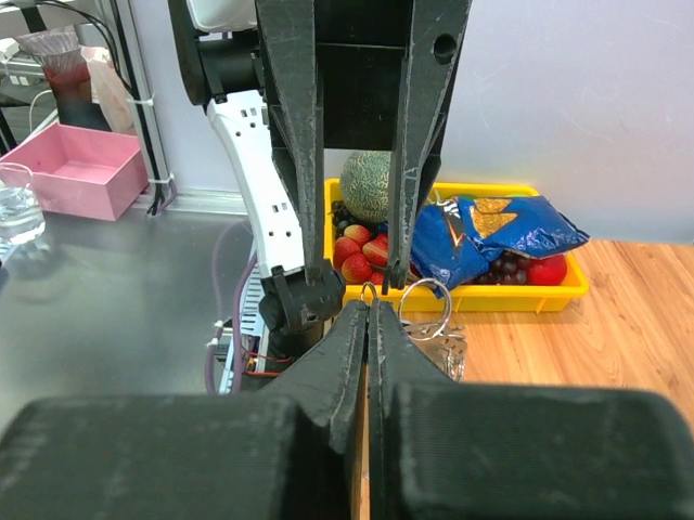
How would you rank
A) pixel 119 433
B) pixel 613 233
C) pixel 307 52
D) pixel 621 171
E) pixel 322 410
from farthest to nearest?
pixel 613 233 > pixel 621 171 > pixel 307 52 > pixel 322 410 > pixel 119 433

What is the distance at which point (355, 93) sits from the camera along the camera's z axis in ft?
0.62

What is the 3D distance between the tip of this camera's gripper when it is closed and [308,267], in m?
0.02

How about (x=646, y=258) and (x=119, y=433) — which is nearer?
(x=119, y=433)

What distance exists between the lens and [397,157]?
158 mm

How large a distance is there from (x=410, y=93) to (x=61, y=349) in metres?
0.59

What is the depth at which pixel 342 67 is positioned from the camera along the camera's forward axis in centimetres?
18.0

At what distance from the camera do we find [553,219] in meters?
0.63

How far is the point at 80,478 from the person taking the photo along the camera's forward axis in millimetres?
32

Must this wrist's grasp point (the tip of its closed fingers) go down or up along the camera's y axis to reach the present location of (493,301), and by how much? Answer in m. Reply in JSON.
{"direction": "down", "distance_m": 0.042}

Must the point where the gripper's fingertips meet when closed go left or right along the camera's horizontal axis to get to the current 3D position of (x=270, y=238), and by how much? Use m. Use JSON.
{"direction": "left", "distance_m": 0.080}

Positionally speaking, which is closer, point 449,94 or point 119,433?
point 119,433

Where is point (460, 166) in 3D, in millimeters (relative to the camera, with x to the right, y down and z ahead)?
(193, -159, 780)

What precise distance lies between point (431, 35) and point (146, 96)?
641 mm

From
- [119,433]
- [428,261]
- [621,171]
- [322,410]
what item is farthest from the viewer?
[621,171]

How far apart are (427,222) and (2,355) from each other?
55.8 cm

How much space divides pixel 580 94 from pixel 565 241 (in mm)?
253

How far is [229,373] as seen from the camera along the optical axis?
0.57m

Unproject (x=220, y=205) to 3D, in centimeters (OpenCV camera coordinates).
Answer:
(-21.3, -9.3, 79.9)

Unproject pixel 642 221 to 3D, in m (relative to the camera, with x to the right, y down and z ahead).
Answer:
(0.558, -0.073, 0.848)

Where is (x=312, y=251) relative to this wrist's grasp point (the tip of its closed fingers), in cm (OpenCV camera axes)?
(-1.2, -2.0, 0.5)

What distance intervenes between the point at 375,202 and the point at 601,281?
0.40 meters

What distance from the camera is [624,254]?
0.79m

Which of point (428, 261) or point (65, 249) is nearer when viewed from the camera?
point (428, 261)

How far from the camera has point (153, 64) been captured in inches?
25.93

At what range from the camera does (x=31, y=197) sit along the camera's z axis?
2.245 feet

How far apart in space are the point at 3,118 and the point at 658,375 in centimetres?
177.0
